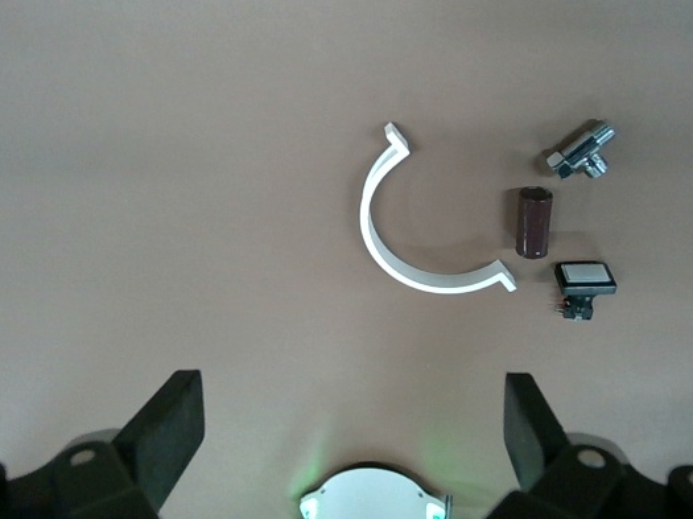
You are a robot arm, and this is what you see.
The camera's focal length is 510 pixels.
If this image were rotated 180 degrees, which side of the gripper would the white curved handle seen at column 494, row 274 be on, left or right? left
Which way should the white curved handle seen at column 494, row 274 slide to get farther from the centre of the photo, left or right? right
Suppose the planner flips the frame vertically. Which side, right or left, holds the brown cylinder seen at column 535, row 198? right
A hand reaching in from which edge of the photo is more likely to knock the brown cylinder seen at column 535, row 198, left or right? right
